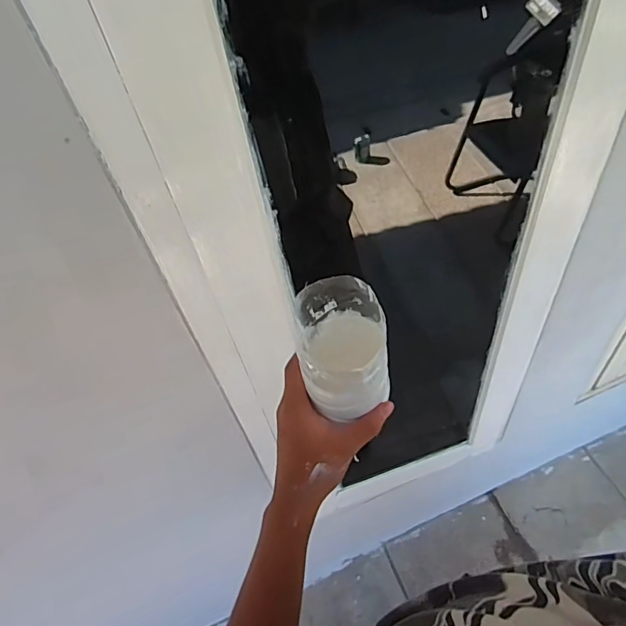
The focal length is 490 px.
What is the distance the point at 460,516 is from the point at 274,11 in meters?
1.538

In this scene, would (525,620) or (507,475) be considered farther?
(507,475)

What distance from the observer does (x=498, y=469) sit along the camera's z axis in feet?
5.502

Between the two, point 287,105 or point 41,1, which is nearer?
point 41,1

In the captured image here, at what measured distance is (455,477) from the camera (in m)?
1.665

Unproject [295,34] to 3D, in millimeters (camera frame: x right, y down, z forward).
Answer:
(-28, -480, 855)

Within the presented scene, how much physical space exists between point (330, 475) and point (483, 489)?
1425mm

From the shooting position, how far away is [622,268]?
0.966 metres

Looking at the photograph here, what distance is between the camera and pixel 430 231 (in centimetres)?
242.9

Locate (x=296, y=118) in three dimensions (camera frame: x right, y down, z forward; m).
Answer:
(-0.029, -0.359, 0.911)

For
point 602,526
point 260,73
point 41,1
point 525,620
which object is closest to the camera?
point 525,620

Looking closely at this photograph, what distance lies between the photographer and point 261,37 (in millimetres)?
816

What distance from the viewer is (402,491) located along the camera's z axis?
166.8 cm

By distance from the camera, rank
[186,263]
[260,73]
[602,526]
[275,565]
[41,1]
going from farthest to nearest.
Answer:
[602,526]
[260,73]
[186,263]
[275,565]
[41,1]

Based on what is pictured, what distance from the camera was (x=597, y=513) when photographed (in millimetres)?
1587

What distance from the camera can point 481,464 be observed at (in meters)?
1.675

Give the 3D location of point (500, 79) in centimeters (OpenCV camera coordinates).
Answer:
(91.7, -114.0, 234.8)

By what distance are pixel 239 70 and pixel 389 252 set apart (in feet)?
6.454

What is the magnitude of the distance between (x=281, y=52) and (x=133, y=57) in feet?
1.696

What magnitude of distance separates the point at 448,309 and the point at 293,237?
1.535 m

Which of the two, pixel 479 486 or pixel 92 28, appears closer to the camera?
pixel 92 28

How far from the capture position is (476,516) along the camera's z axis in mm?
1615

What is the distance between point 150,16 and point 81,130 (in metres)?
0.107
